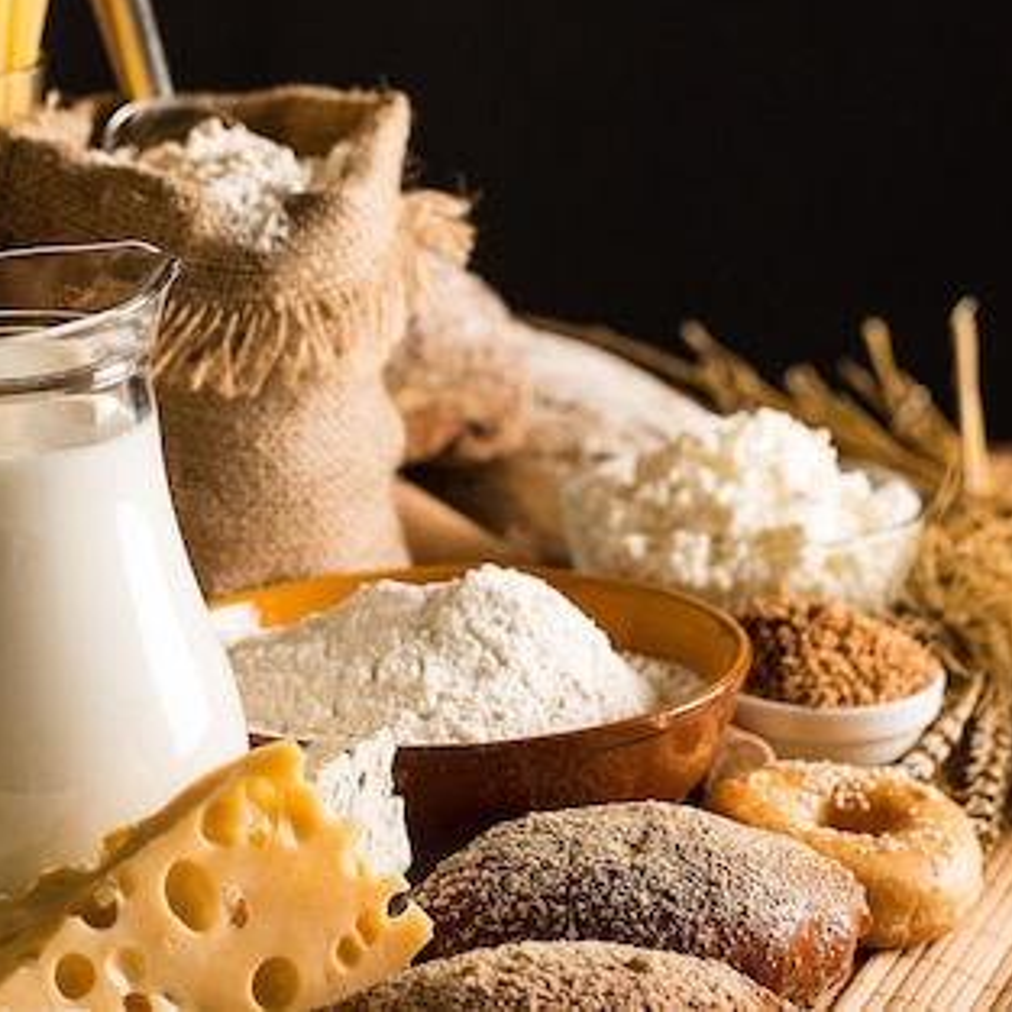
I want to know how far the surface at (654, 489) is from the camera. 5.2 ft
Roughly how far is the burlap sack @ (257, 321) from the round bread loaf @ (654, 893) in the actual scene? 1.0 ft
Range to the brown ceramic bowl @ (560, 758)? 4.5 ft
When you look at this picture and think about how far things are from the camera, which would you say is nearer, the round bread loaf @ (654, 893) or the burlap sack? the round bread loaf
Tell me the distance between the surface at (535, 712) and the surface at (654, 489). 0.7 ft
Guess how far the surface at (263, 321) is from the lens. 4.8 ft
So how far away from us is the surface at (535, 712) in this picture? 4.5 ft
